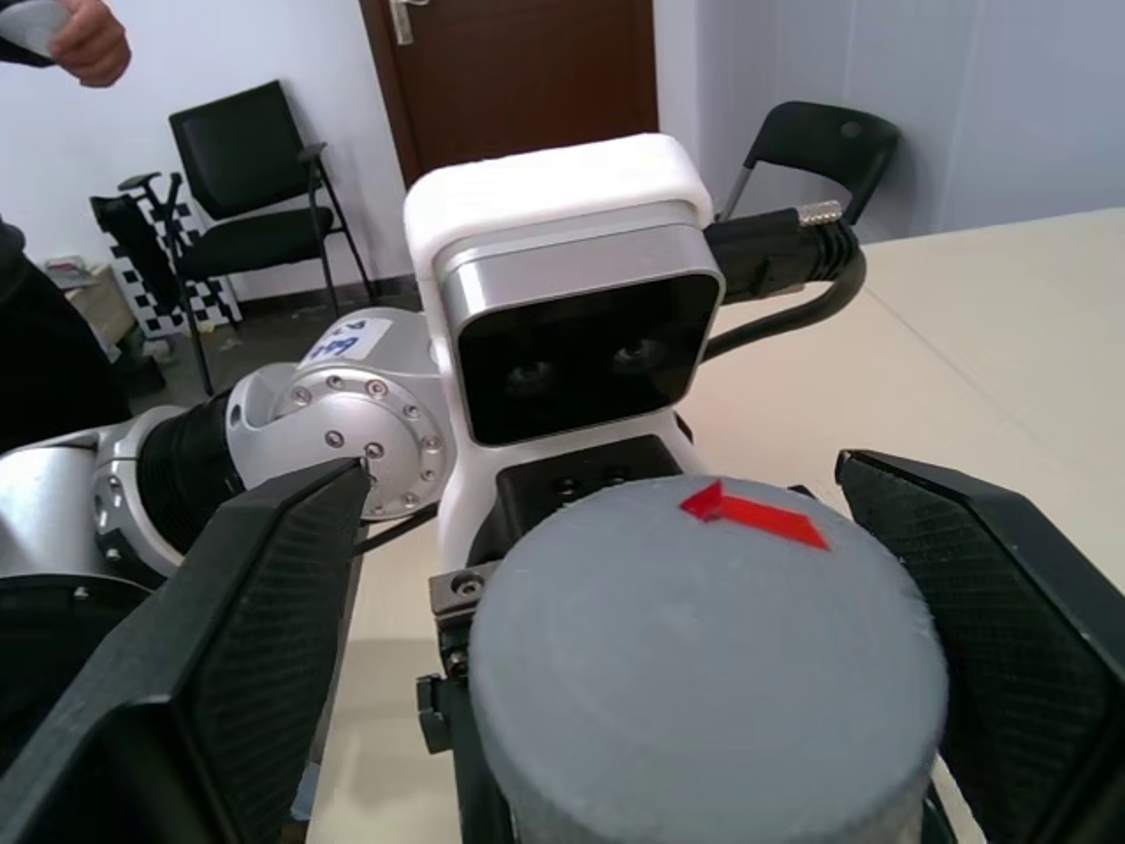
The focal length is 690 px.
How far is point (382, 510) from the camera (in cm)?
21.0
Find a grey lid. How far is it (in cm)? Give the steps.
Pixel: (686, 681)
Edges: (471, 660), (943, 660)
Span in pixels = 943 − 471 = 472 px
True span ≈ 4.4 cm
Depth = focal length × true span ÷ span in pixels = 690 × 4.4 ÷ 472 = 6.4 cm
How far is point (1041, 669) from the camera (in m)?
0.06
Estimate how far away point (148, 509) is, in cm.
21.9
